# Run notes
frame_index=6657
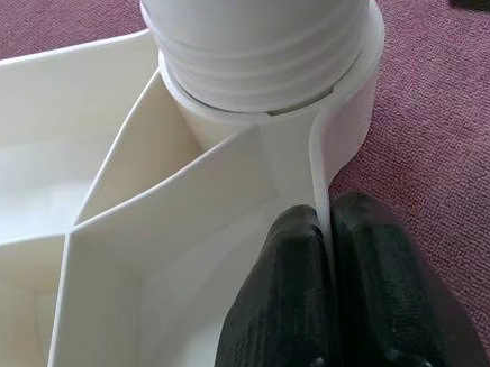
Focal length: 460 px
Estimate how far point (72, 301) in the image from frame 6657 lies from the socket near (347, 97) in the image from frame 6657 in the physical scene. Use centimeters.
That's roughly 8.7 centimetres.
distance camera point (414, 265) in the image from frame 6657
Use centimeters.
6.6 centimetres or so.
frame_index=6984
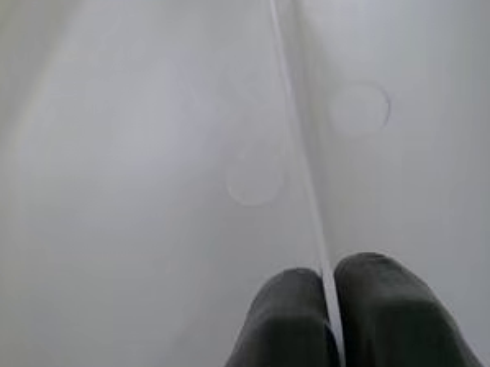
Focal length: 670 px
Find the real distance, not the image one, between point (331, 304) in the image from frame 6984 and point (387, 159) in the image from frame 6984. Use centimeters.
Best guess: 7.3 centimetres.
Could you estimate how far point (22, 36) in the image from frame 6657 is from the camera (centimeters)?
Looks like 22.1 centimetres.
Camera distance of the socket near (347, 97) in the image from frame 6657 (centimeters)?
Around 11.1 centimetres.
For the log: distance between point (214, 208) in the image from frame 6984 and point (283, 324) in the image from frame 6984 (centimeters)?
Straight line: 8.3 centimetres.
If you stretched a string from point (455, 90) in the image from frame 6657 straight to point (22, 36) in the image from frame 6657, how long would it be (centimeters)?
Somewhere around 19.2 centimetres.
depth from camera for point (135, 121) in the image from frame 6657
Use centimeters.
The depth is 13.6 centimetres.
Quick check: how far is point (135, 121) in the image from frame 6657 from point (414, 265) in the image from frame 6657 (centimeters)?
~9.5 centimetres
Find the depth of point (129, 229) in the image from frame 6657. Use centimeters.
I'd say 13.1 centimetres.
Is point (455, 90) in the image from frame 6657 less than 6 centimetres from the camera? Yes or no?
no
